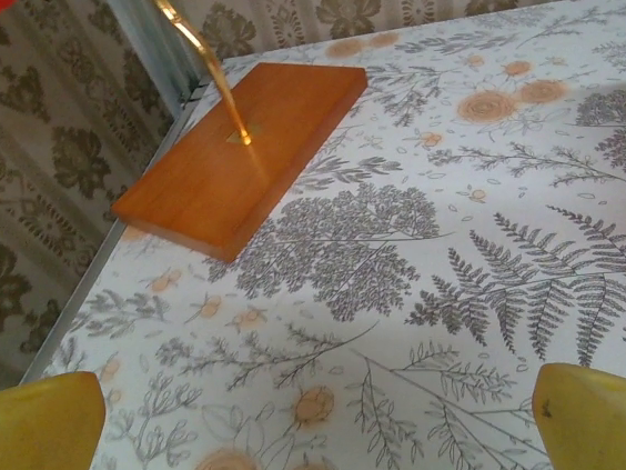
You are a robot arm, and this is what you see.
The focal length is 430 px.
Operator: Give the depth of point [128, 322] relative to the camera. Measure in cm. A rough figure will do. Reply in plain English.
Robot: About 28cm.
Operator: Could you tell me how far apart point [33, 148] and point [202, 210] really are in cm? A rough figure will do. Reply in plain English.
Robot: About 17cm apart.
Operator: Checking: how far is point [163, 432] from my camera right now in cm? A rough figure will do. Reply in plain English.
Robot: Roughly 22cm.
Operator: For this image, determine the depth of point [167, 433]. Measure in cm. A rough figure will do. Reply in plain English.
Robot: About 22cm.
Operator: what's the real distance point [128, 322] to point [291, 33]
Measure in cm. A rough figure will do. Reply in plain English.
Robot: They're about 36cm apart.
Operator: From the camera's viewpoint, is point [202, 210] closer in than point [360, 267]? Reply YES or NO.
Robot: NO
